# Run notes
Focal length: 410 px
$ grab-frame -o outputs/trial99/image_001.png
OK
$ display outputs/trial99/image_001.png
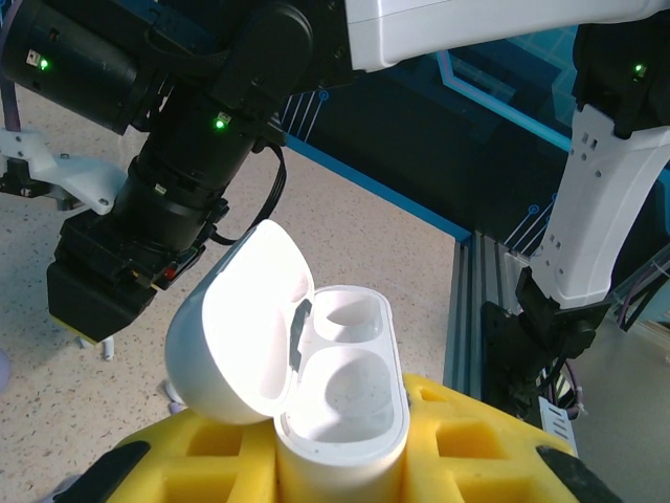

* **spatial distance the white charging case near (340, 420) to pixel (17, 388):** 12.8 inches
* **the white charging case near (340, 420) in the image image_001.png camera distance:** 2.5 inches
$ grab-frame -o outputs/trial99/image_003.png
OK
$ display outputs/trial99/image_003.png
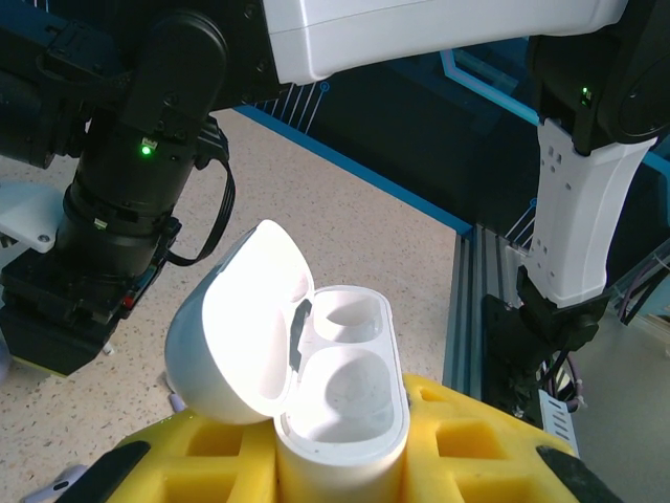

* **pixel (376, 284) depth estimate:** 20.5 inches
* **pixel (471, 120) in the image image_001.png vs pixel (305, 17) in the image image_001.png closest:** pixel (305, 17) in the image image_001.png
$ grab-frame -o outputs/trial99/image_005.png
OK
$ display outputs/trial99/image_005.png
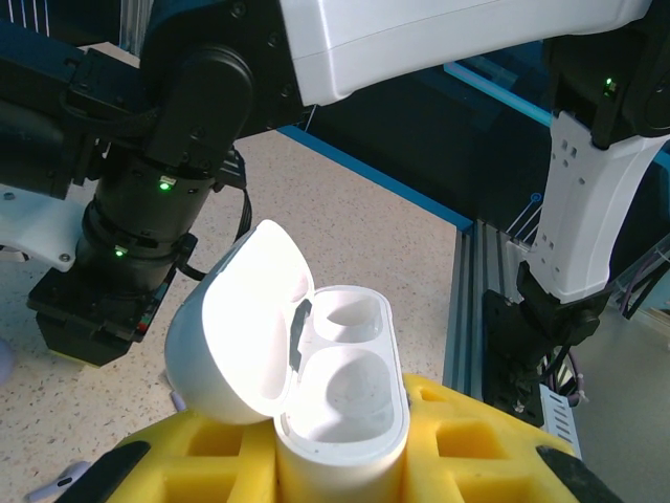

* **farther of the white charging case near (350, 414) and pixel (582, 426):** pixel (582, 426)
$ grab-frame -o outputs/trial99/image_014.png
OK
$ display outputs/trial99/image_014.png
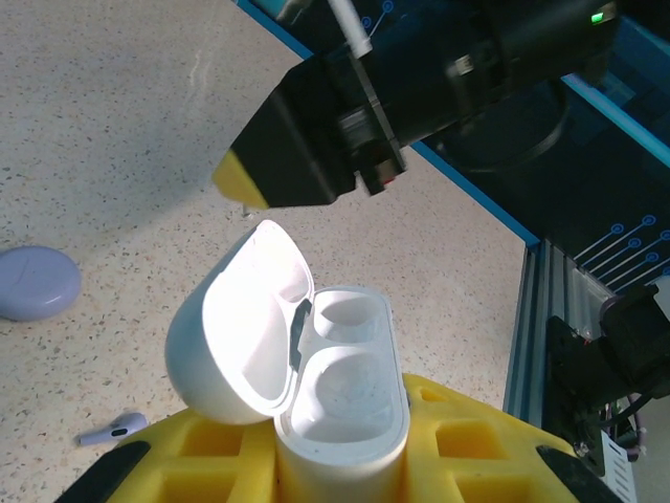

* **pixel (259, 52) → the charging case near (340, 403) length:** 25.4 inches
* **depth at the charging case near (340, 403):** 2.7 inches
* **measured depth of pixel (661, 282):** 15.1 inches
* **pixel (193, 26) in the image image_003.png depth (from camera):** 6.3 inches
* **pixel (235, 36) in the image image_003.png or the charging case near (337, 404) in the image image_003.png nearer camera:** the charging case near (337, 404) in the image image_003.png
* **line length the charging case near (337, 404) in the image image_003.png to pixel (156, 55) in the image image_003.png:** 6.4 inches
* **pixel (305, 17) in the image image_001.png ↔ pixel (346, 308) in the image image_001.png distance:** 6.3 inches
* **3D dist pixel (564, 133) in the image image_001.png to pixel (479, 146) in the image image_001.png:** 5.2 inches
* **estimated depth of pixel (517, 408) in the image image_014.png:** 16.2 inches
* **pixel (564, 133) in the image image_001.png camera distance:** 25.5 inches
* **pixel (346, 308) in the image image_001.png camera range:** 3.9 inches
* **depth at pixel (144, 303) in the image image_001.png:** 10.4 inches
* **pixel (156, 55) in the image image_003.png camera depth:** 6.5 inches
